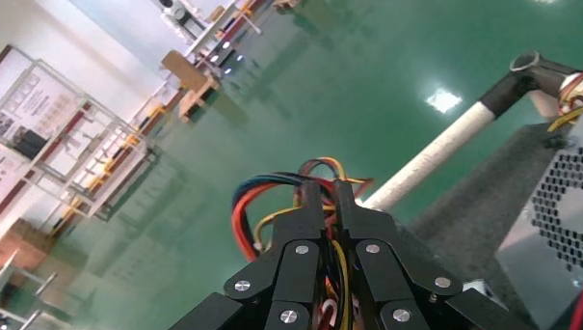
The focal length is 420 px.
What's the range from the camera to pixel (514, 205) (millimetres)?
461 millimetres
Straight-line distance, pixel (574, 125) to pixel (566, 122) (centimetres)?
3.3 centimetres
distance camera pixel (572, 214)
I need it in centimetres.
30.6 centimetres
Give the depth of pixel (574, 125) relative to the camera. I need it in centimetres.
31.4 centimetres
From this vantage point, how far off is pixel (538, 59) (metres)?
0.462 metres
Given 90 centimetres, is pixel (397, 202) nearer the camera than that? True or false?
True
